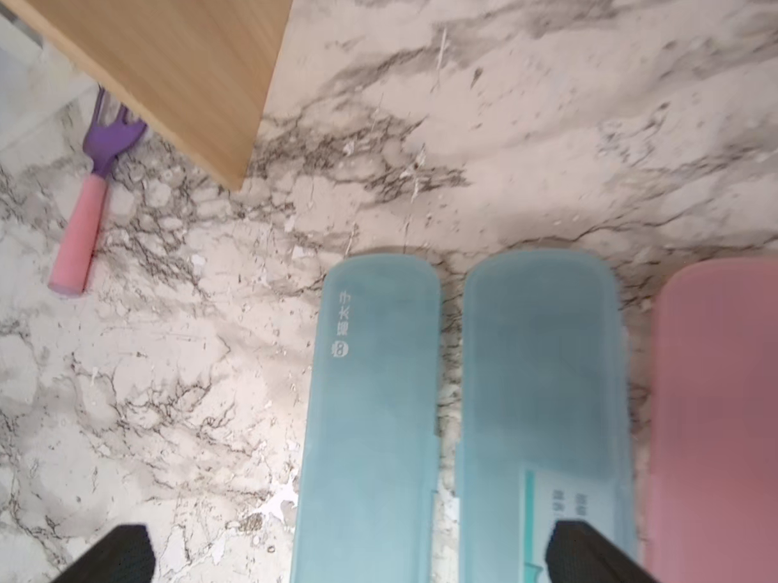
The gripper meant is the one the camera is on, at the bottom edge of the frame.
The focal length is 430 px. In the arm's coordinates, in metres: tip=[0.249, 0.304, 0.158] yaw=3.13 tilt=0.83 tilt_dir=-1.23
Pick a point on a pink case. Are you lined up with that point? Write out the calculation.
Pink case: pixel (770, 548)
Where the gripper would land if lowered straight down: (442, 491)
Offset right in the image ≈ 0.131 m
Offset up in the image ≈ -0.014 m
Image right, in the arm's axes = (cos(yaw), sin(yaw)) = (cos(3.13), sin(3.13)) = (-1.000, 0.012)
Image up, in the arm's axes = (-sin(yaw), cos(yaw)) = (-0.012, -1.000)
Move = offset right × image right + offset up × image up = 0.131 × (-1.000, 0.012) + (-0.014) × (-0.012, -1.000) = (-0.131, 0.016) m
Goal = tip + move = (0.249, 0.304) + (-0.131, 0.016) = (0.118, 0.320) m
Distance to move = √((-0.131)² + 0.016²) = 0.132 m
Lined up (within 0.02 m)? 0.132 ≥ 0.02, so no
